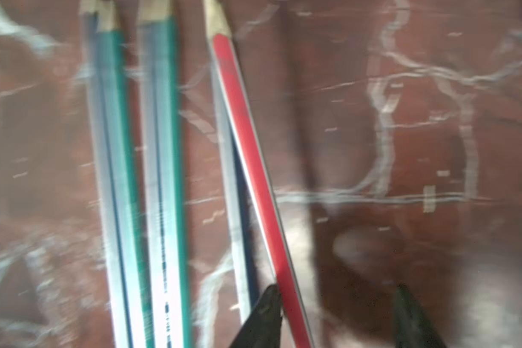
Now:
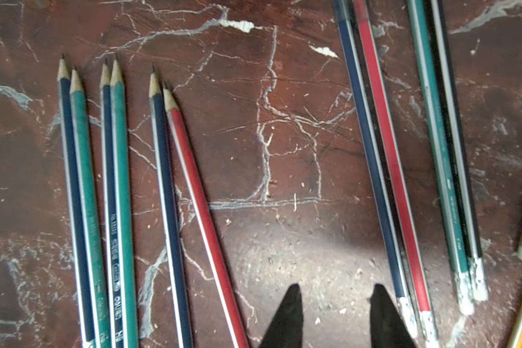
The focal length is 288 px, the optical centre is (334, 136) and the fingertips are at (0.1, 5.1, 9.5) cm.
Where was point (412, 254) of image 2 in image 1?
out of view
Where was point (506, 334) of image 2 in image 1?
out of view
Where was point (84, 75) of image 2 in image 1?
[121, 9]
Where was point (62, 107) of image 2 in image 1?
[87, 52]
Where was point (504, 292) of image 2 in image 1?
out of view
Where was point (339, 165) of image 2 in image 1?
[508, 146]
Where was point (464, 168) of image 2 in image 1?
out of view
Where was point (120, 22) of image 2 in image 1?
out of view
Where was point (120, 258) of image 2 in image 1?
[168, 262]
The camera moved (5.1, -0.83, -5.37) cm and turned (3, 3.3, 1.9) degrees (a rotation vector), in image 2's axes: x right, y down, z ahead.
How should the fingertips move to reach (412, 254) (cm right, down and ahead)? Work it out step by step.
Match in image 1: out of view, so can't triangulate
Depth ≈ 14.6 cm
Right of the camera ≈ 4.0 cm
Down from the camera ≈ 5.6 cm
From the fingertips = (right, down, depth) - fingertips = (4.0, 5.6, 14.6) - (0.1, 5.1, 9.5) = (3.9, 0.5, 5.1) cm
Is that point where the fingertips would close? no
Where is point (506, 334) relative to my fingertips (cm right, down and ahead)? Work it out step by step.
Match in image 1: out of view, so can't triangulate
Depth ≈ 14.1 cm
Right of the camera ≈ 8.5 cm
Down from the camera ≈ 9.1 cm
From the fingertips = (right, down, depth) - fingertips = (8.5, 9.1, 14.1) - (0.1, 5.1, 9.5) = (8.4, 4.0, 4.6) cm
Is that point where the fingertips would close? no
